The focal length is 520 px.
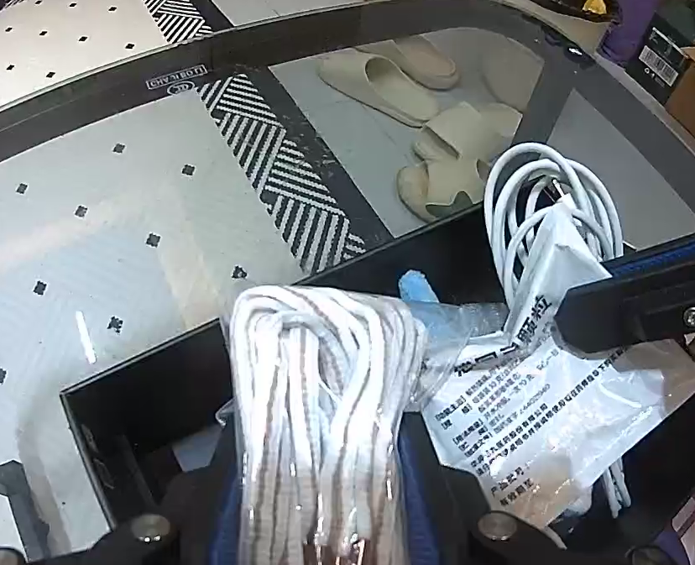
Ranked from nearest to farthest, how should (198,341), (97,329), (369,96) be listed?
(198,341) < (97,329) < (369,96)

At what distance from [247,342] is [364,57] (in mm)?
953

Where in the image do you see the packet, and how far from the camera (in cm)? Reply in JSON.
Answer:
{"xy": [549, 410], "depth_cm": 13.6}

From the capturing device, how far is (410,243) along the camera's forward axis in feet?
0.515

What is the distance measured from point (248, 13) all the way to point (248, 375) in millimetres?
1237

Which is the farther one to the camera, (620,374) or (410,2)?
(410,2)

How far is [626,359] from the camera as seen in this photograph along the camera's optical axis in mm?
136

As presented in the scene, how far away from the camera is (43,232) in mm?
742

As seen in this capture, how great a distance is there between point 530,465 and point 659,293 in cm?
5.9

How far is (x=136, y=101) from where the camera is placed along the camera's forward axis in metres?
0.314

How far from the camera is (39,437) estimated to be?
1.898 ft

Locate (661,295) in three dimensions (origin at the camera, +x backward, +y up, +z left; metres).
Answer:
(-0.110, -0.003, -0.077)

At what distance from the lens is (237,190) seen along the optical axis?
0.824 metres

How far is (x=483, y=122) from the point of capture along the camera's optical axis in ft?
3.018

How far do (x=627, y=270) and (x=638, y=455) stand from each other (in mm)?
96

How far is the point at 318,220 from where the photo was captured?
80.7 centimetres

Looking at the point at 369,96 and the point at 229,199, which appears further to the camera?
the point at 369,96

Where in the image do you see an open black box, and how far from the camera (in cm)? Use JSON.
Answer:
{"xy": [146, 364], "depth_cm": 12.7}

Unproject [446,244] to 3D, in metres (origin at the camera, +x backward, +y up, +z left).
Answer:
(-0.169, 0.013, -0.033)

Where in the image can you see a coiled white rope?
[322, 410]
